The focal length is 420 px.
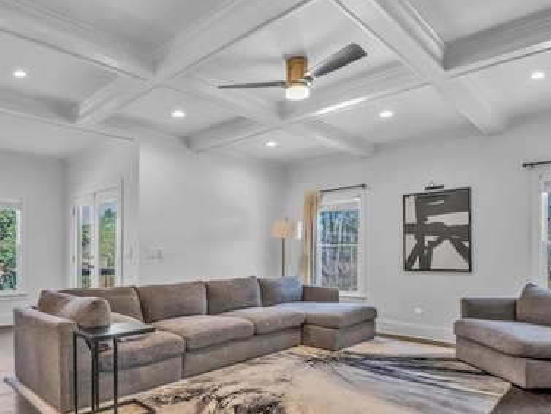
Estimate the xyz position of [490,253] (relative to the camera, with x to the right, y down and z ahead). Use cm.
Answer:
(257, 61, 560)

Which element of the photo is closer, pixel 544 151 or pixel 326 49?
pixel 326 49

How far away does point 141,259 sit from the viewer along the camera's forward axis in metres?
5.20

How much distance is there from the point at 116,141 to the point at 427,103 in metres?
3.87

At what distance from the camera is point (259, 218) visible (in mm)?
7110

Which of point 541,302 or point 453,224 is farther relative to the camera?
point 453,224

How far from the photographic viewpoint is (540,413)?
3.23m

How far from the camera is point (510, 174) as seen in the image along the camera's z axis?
18.3ft

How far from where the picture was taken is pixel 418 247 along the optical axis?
19.9 feet

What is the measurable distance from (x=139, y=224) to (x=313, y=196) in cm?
302

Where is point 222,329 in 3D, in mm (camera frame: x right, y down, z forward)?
(-517, 1189, 3931)

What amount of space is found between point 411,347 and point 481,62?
10.6 feet

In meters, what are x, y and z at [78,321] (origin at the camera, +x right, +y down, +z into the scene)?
(-1.46, 0.84, 2.87)

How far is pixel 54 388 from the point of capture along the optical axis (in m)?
2.74

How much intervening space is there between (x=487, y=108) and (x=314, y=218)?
9.49 feet

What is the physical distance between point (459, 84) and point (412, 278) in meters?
2.85

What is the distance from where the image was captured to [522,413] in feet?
10.5

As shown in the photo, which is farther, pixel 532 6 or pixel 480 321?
pixel 480 321

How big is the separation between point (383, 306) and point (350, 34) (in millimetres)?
4105

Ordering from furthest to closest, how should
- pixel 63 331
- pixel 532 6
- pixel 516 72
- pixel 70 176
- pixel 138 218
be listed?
pixel 70 176, pixel 138 218, pixel 516 72, pixel 532 6, pixel 63 331

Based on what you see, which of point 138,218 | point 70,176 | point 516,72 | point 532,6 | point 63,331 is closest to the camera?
point 63,331

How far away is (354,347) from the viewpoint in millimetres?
5092

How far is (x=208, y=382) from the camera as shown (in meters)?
3.49
